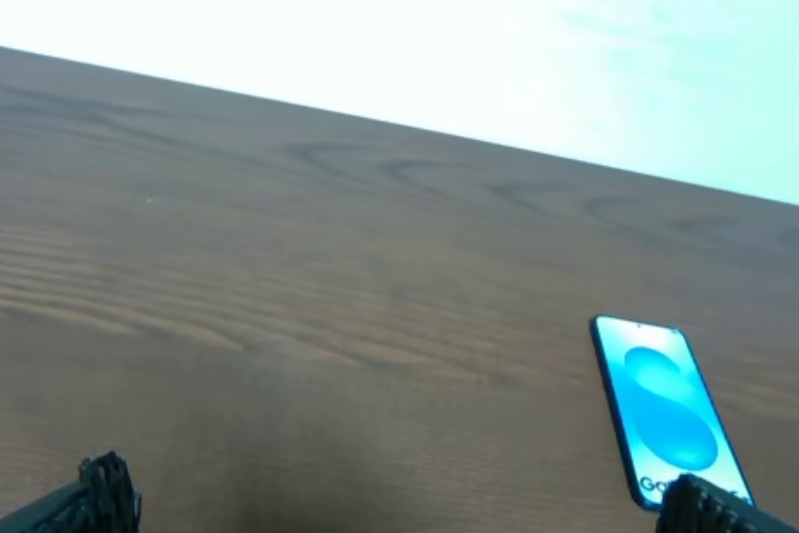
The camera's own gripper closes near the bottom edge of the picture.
Gripper needs to go left or right to reach the phone at (672, 433)?
1. right
2. left
=> 1.
Teleop check — nudging the hand 10 inches forward, would it still be short of the phone at (672, 433)?
1. No
2. Yes
=> 1.
